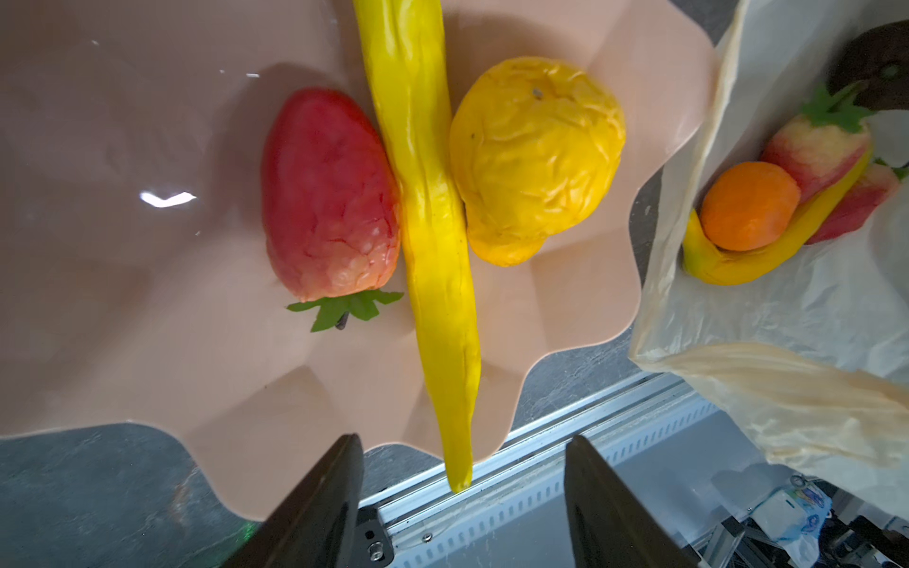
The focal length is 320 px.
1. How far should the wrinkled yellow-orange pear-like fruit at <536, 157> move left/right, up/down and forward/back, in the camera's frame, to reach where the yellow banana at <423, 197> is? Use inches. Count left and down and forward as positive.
1.5, 0.2, 1.3
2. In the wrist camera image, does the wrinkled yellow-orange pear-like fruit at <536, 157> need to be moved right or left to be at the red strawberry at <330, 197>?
left
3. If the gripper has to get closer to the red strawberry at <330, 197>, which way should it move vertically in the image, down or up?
up
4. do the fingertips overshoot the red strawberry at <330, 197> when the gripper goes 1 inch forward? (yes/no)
No
